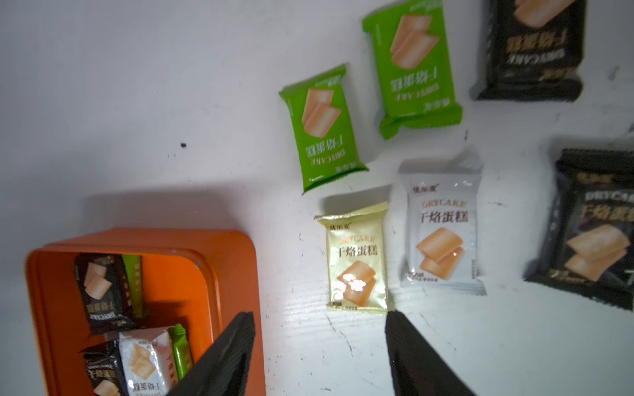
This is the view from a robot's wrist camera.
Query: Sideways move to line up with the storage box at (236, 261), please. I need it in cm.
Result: 6.4 cm left
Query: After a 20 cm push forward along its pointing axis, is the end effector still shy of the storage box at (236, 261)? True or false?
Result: false
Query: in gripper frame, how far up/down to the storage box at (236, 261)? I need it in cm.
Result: 3.2 cm down
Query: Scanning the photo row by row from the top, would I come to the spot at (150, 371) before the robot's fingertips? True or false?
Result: false
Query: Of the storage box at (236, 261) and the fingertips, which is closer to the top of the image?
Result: the storage box at (236, 261)
